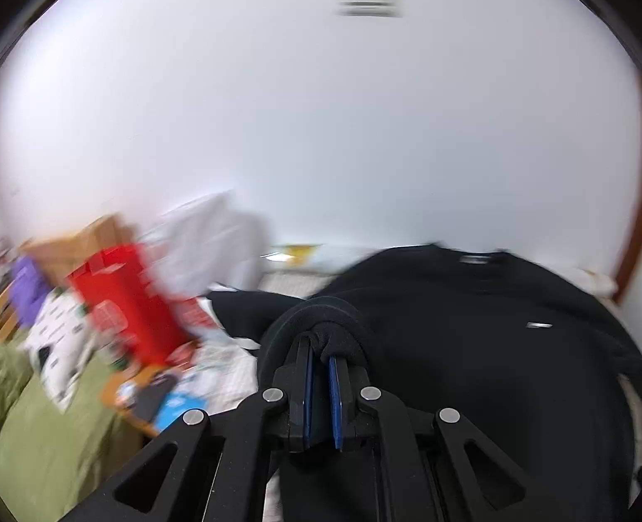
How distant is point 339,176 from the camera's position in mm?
421

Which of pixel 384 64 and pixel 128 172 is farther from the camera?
pixel 128 172

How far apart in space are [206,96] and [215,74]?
0.047 meters

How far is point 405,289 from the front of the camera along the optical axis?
380 millimetres

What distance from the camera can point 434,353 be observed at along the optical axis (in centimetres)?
29.6

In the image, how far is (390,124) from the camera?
1.180ft

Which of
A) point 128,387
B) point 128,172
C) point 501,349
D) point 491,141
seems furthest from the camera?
point 128,172

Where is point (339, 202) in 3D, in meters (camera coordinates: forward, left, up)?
(0.445, -0.032, 0.104)

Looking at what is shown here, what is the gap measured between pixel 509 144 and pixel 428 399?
1.403 ft

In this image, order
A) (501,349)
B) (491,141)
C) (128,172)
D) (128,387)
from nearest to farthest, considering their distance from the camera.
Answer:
(501,349) → (491,141) → (128,387) → (128,172)

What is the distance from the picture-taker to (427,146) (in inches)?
14.38

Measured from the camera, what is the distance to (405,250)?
432mm

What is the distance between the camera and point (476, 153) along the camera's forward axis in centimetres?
34.9

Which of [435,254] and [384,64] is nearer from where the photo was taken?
[384,64]

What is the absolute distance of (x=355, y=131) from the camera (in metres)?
0.376

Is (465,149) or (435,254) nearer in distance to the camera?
(465,149)

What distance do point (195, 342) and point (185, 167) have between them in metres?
0.390

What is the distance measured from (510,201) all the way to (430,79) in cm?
25.9

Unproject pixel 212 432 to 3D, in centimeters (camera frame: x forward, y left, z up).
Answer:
(6.0, 3.3, -5.2)

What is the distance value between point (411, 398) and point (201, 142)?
54.1cm

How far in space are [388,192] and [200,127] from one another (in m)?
0.374

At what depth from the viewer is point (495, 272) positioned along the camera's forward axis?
38.0 centimetres

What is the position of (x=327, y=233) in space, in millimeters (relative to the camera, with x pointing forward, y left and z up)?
(477, -12, 51)
